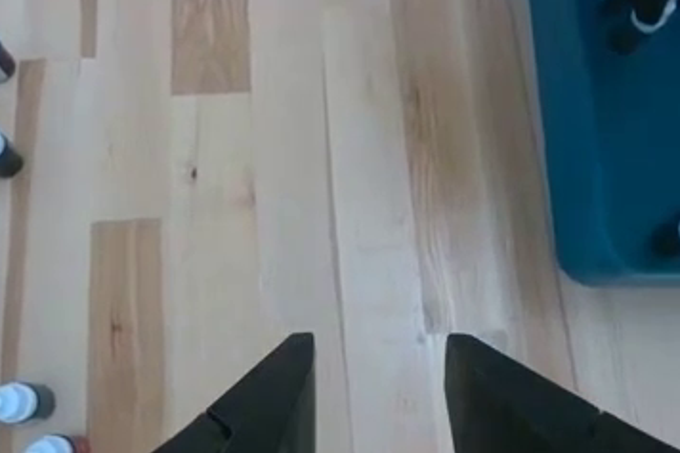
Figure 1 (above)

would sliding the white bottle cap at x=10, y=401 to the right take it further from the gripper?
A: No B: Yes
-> A
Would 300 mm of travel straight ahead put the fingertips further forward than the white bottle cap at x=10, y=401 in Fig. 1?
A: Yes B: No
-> A
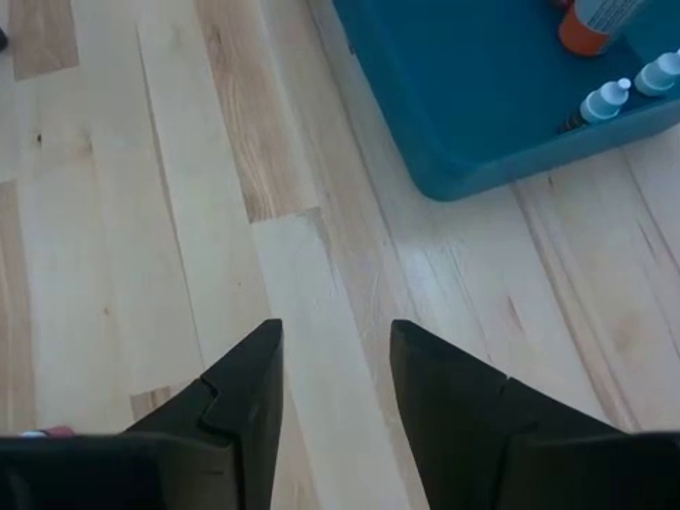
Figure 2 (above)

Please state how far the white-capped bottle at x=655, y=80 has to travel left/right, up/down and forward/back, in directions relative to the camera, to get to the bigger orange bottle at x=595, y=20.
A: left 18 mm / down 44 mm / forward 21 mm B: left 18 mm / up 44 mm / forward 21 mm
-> B
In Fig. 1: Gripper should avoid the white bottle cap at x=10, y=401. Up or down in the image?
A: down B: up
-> B
